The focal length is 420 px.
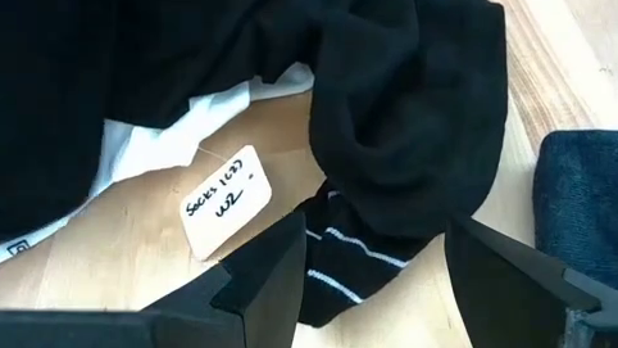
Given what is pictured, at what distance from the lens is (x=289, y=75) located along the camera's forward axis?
22.7 centimetres

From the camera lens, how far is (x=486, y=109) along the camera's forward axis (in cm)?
16.6

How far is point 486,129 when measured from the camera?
164 millimetres

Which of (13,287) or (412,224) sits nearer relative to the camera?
(412,224)

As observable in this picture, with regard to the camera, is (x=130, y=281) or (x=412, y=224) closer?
(x=412, y=224)

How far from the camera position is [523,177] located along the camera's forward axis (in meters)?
0.186

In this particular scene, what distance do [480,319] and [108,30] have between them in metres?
0.180

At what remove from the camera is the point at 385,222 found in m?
0.150

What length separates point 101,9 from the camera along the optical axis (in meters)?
0.179

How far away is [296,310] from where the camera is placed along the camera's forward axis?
0.315ft

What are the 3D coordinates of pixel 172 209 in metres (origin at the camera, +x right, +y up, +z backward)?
(-0.069, -0.018, -0.213)

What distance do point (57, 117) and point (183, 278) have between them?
0.297 ft

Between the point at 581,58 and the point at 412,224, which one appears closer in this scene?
the point at 412,224

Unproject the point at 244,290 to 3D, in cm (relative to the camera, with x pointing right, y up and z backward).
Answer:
(-1.0, -1.9, -6.7)

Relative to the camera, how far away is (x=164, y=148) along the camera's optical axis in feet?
0.664

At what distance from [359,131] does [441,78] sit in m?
0.045

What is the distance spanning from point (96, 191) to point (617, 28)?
289 mm

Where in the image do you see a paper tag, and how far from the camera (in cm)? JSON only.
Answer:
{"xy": [226, 198], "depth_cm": 19.6}
